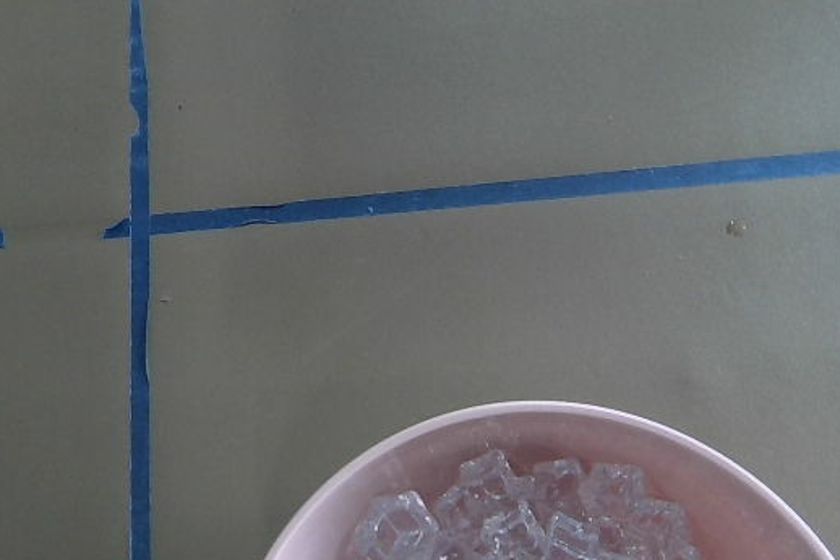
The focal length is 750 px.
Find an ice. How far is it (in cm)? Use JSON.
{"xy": [396, 529], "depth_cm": 29.1}
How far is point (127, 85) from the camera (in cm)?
37.8
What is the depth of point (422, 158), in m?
0.354
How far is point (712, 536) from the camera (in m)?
0.275
